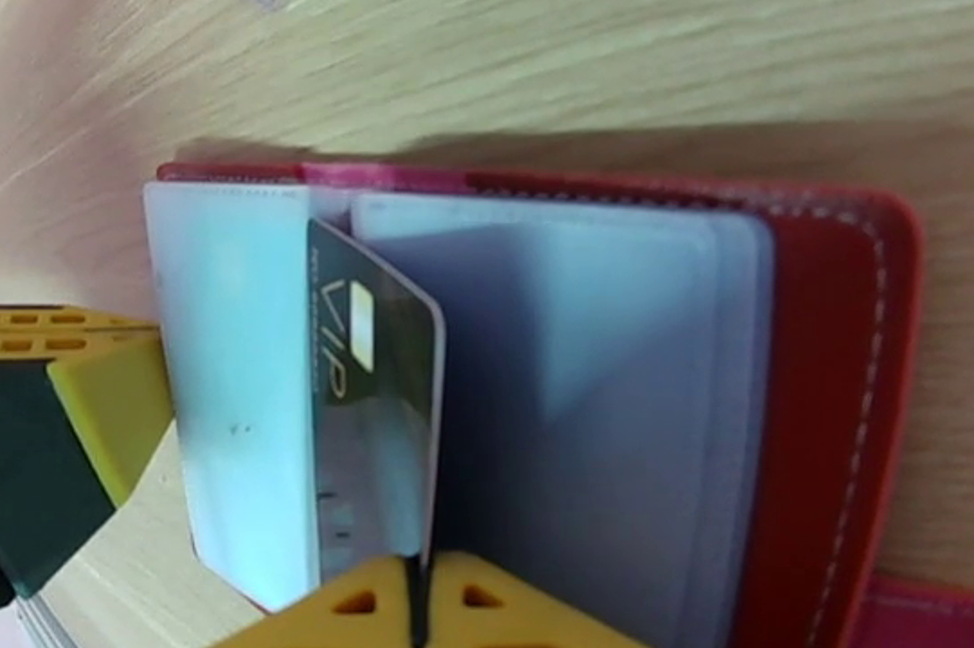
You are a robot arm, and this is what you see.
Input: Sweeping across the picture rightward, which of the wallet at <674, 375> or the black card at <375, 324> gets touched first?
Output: the black card
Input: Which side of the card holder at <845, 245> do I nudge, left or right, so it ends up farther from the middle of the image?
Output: left
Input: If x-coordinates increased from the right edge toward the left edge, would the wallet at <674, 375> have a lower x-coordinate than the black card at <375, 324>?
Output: yes
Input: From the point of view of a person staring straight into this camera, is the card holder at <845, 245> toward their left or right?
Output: left
